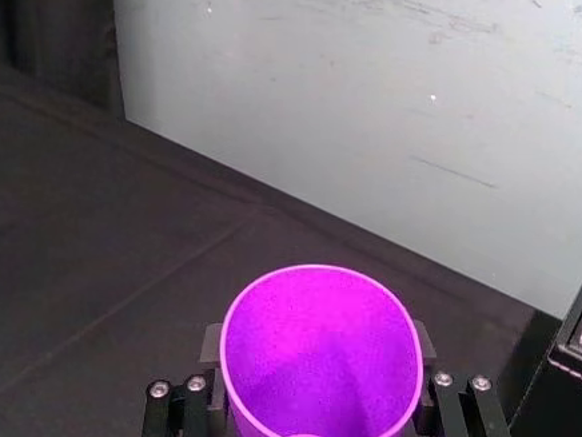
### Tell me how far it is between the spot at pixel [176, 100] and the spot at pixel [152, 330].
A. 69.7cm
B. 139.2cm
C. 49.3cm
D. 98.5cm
A

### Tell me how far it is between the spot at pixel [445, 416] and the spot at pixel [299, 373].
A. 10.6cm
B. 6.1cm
B

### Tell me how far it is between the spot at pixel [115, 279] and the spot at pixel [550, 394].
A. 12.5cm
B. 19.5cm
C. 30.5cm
C

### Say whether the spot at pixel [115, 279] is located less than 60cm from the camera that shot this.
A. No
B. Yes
B

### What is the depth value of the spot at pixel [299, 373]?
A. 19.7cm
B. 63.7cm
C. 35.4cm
A

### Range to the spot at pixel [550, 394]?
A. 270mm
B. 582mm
A

